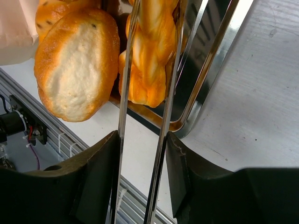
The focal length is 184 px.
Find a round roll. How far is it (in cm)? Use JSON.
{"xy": [77, 65], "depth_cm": 19.5}
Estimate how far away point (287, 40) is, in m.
0.14
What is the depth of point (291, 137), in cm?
16.2
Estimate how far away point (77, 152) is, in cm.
42.4
